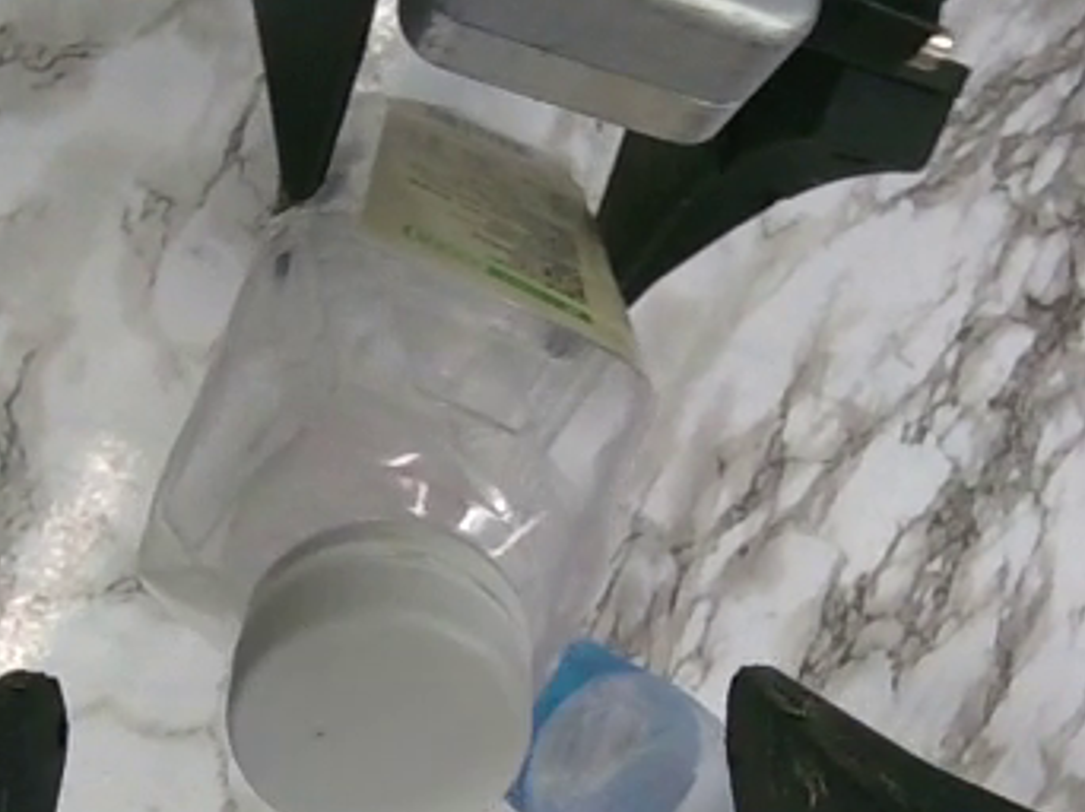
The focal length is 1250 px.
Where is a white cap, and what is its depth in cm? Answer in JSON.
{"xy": [379, 696], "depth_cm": 15.6}
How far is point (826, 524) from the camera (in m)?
0.483
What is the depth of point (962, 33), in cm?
44.3
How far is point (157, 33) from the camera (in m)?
0.363
